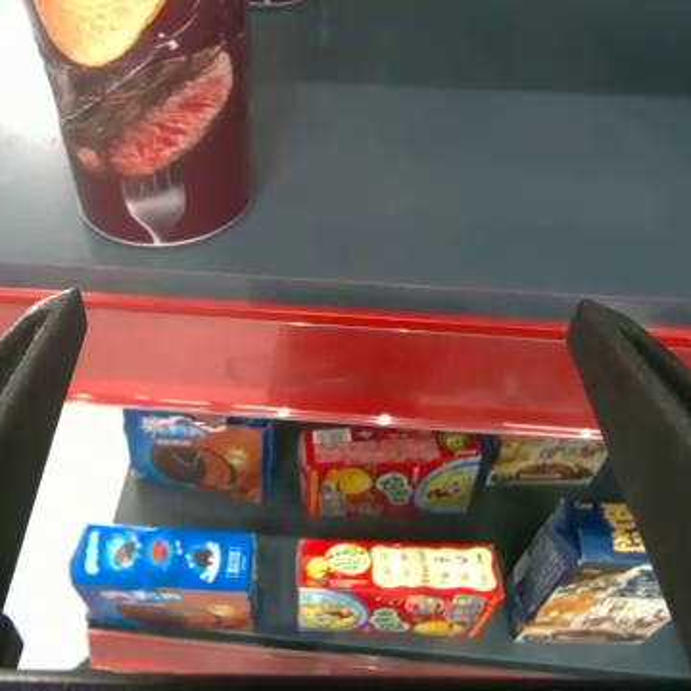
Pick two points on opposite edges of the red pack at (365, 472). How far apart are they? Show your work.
True span: about 16.2 cm
Opposite edges: (302, 472), (482, 472)
Apparent span = 482 - 302 = 180 px
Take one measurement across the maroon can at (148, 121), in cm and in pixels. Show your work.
True span: about 6.0 cm
Opposite edges: (63, 123), (247, 119)
Apparent span = sqrt((247 - 63)^2 + (123 - 119)^2) = 184 px
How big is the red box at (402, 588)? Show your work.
True span: about 15.6 cm
Opposite edges: (299, 585), (501, 591)
Apparent span = sqrt((501 - 299)^2 + (591 - 585)^2) = 202 px
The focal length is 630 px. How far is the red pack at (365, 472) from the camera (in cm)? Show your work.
Distance from the camera = focal length * true span / apparent span = 630 * 16.2 / 180 = 56.7 cm
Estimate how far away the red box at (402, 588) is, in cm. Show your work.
Distance from the camera = focal length * true span / apparent span = 630 * 15.6 / 202 = 48.7 cm
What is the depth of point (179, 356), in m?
0.221
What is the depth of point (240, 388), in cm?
22.5
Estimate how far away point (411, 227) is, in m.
0.231
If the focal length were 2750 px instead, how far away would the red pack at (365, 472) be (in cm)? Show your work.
Distance from the camera = focal length * true span / apparent span = 2750 * 16.2 / 180 = 247.5 cm
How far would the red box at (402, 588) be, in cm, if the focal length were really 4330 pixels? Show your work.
Distance from the camera = focal length * true span / apparent span = 4330 * 15.6 / 202 = 334.4 cm
